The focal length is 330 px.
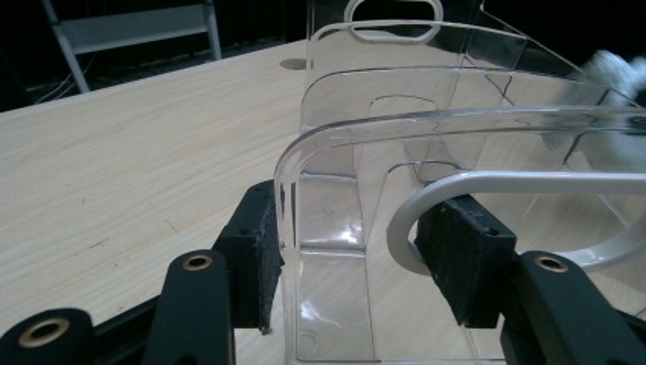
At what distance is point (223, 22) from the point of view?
2.252m

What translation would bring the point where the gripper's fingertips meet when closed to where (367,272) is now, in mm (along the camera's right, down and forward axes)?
(19, 50, 96)

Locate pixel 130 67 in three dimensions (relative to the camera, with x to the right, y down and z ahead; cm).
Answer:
(-119.1, -71.3, 202.8)

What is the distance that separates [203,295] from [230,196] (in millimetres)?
216

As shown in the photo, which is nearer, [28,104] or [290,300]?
[290,300]

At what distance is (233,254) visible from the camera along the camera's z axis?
0.236 feet

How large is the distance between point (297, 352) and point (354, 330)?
0.032 metres

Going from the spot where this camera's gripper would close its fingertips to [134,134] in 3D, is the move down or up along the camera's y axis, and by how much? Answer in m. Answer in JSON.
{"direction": "up", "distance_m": 0.056}

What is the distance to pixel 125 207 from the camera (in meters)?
0.254

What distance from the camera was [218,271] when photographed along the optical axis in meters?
0.065

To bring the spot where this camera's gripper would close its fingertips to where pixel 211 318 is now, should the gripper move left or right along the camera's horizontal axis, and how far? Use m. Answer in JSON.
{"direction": "left", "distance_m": 0.028}

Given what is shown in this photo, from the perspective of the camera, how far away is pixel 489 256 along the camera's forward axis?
68mm

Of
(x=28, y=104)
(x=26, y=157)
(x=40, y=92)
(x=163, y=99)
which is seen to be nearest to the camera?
(x=26, y=157)

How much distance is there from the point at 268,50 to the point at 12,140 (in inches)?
13.82

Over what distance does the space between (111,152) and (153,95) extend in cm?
12.3

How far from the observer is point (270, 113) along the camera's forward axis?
378 millimetres

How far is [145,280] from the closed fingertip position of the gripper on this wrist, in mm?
161

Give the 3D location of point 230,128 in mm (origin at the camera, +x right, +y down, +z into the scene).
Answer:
(-97, -57, 347)

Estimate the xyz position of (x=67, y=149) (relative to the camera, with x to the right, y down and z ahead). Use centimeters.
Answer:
(-23.9, -3.1, 30.8)

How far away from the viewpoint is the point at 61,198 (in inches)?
10.18

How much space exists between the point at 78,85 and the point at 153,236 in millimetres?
1833

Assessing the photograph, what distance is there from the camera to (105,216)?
24.6 centimetres

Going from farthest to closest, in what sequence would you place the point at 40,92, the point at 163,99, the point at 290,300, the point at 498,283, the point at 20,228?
the point at 40,92 > the point at 163,99 > the point at 20,228 > the point at 290,300 > the point at 498,283

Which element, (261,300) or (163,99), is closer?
(261,300)

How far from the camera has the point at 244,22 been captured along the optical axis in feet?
7.739

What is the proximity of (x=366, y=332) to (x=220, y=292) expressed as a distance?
0.475 feet

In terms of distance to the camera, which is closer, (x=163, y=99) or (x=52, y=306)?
(x=52, y=306)
